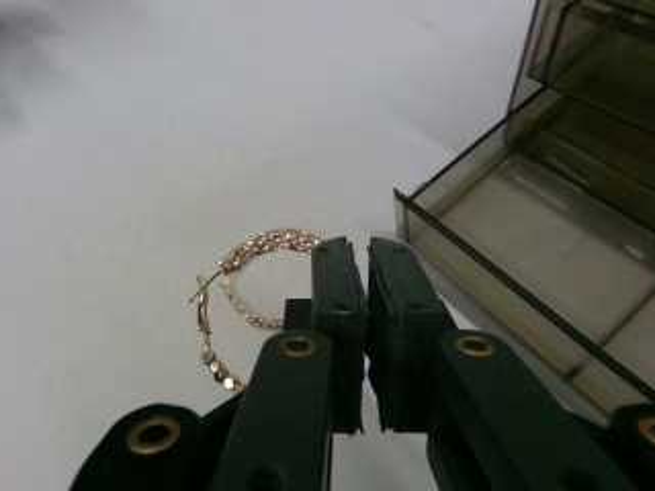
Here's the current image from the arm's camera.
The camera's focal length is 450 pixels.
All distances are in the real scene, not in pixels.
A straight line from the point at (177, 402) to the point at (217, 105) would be sixteen centimetres long.
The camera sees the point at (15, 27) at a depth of thirty-three centimetres.
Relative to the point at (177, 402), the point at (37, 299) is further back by three centimetres.
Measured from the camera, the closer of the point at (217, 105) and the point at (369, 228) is the point at (369, 228).
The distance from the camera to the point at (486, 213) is eighteen centimetres.
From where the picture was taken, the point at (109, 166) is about twenty-three centimetres away.
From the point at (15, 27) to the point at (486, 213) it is thirty-seven centimetres.
